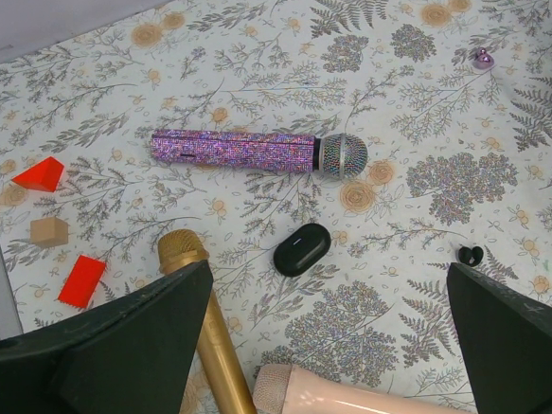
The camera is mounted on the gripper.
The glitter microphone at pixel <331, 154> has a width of four centimetres.
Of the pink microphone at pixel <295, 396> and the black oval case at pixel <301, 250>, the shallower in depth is the pink microphone.
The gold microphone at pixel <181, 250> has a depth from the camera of thirty-nine centimetres.
